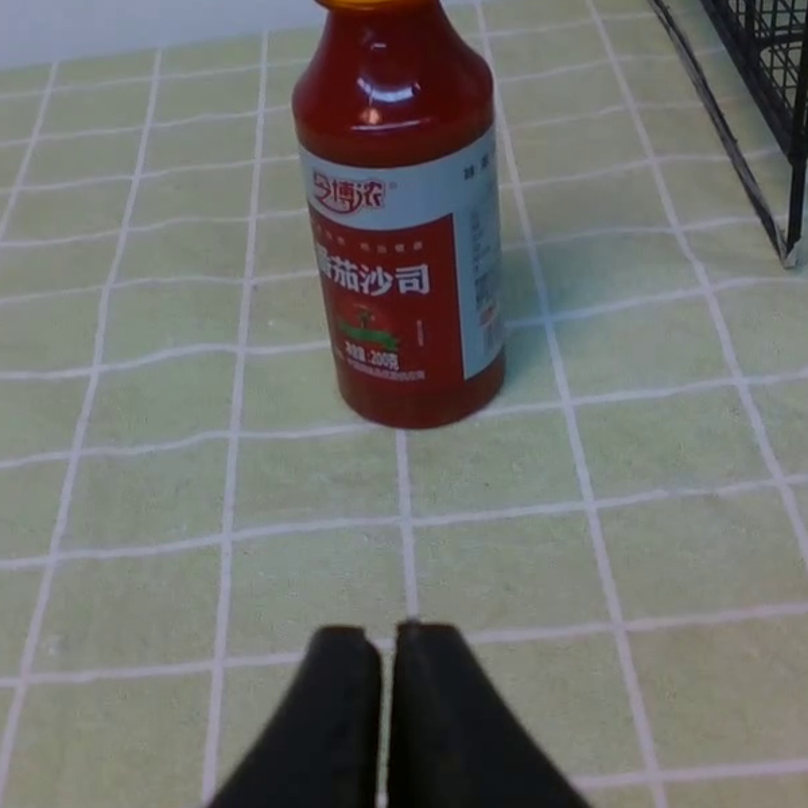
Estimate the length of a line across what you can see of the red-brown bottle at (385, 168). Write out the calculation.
Physical span ≈ 4.8 cm
Opposite edges: (303, 172), (495, 165)
Span in pixels = √((495 - 303)² + (172 - 165)²) = 192 px
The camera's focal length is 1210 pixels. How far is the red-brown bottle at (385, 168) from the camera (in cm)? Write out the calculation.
Distance = focal length × physical span / span in pixels = 1210 × 4.8 / 192 = 30.2 cm
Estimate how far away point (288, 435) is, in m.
0.354
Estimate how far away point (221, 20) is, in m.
0.562
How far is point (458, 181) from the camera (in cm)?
29.9
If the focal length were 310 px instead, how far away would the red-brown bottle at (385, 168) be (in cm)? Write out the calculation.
Distance = focal length × physical span / span in pixels = 310 × 4.8 / 192 = 7.8 cm
